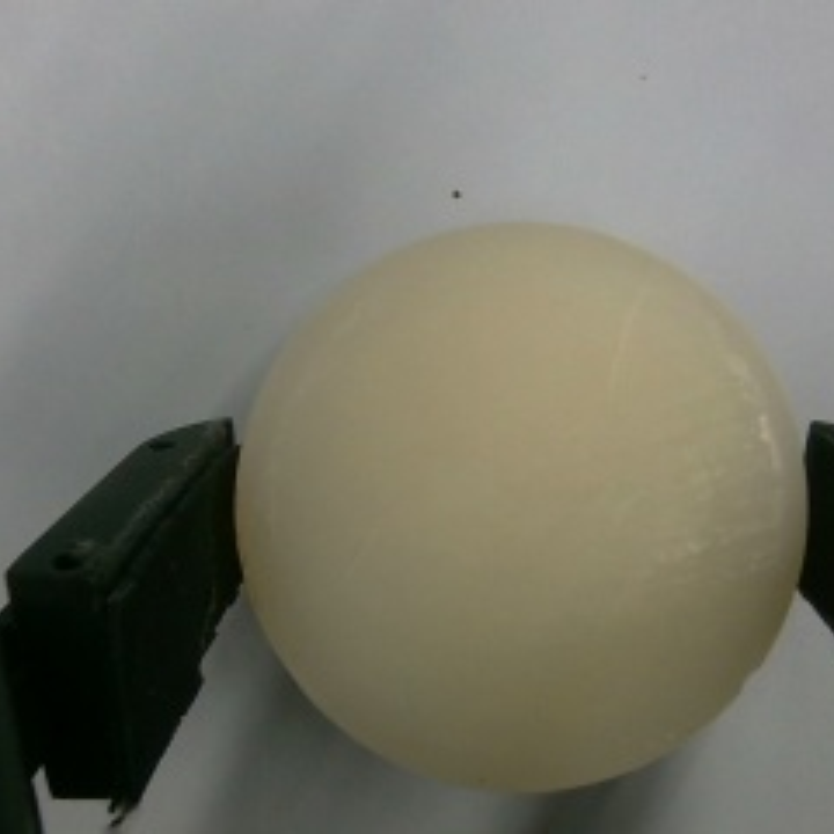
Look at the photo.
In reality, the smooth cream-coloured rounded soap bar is 5.9 cm wide.
